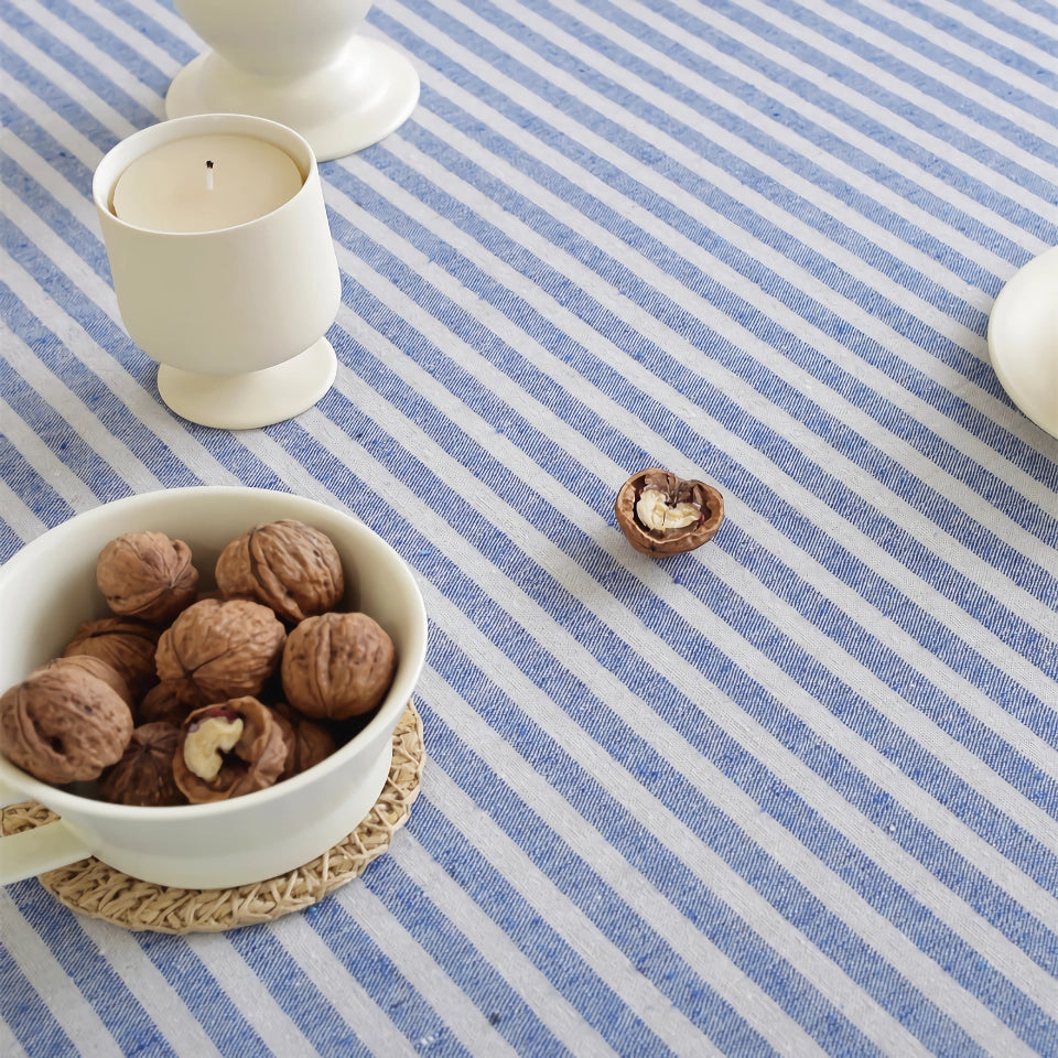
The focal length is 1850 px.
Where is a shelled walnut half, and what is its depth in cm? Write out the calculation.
Location: (667, 513)
Endpoints: (614, 507), (723, 517)
Size in pixels = sqrt((723 - 614)**2 + (517 - 507)**2) = 109 px
Real size ~ 3.5 cm
Depth = focal length * real size / size in pixels = 1850 * 3.5 / 109 = 59.4 cm
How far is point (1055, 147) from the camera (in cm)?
73.2
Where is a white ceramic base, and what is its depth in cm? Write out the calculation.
Location: (311, 97)
Endpoints: (168, 93), (417, 99)
Size in pixels = sqrt((417 - 168)**2 + (99 - 93)**2) = 249 px
Real size ~ 9.9 cm
Depth = focal length * real size / size in pixels = 1850 * 9.9 / 249 = 73.6 cm
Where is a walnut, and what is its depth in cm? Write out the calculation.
Location: (219, 650)
Endpoints: (158, 673), (283, 627)
Size in pixels = sqrt((283 - 158)**2 + (673 - 627)**2) = 133 px
Real size ~ 3.6 cm
Depth = focal length * real size / size in pixels = 1850 * 3.6 / 133 = 50.1 cm
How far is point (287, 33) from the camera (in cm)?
70.2
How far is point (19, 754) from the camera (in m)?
0.473
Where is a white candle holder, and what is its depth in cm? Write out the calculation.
Location: (228, 290)
Endpoints: (173, 120), (272, 422)
Size in pixels = sqrt((272 - 173)**2 + (422 - 120)**2) = 318 px
Real size ~ 10.4 cm
Depth = focal length * real size / size in pixels = 1850 * 10.4 / 318 = 60.5 cm
